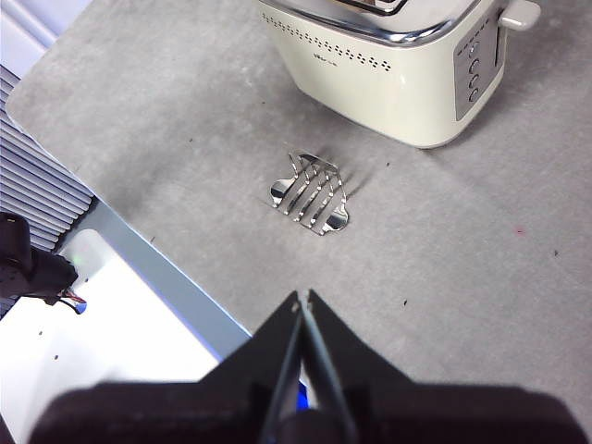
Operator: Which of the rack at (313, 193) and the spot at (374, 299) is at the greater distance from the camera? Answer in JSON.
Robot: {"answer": "rack at (313, 193)"}
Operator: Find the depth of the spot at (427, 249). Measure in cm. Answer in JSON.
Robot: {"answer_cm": 43.8}
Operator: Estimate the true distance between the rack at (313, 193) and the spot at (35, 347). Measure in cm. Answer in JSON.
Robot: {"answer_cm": 43.1}
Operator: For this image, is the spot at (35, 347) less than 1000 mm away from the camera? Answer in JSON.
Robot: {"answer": true}
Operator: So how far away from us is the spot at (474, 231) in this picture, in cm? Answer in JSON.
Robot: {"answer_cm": 42.9}
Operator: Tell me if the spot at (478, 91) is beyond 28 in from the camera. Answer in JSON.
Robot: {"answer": false}
